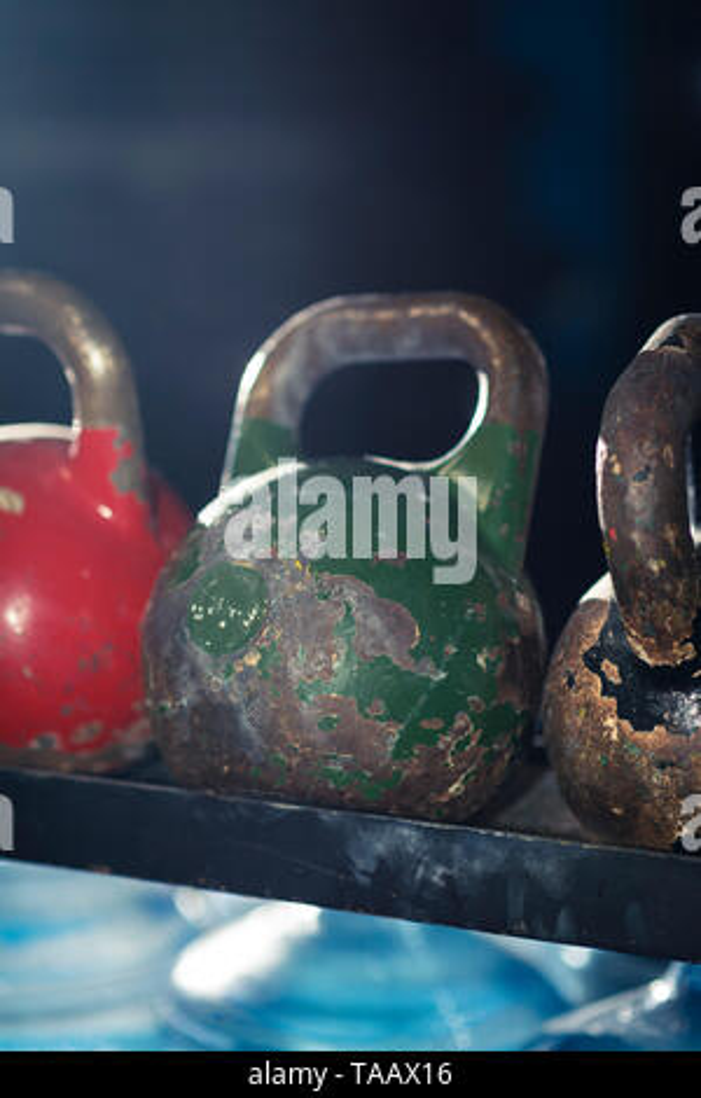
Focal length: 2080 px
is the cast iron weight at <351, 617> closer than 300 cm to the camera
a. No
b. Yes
b
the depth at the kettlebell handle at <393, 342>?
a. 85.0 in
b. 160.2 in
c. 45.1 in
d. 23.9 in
c
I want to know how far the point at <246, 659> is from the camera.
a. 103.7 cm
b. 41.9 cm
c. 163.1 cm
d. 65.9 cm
a
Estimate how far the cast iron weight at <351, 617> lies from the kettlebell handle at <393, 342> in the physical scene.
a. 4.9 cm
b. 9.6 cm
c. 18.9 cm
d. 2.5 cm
c
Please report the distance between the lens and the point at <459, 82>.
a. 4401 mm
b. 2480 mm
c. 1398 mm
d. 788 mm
c
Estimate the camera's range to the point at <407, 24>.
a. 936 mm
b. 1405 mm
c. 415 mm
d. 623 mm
b
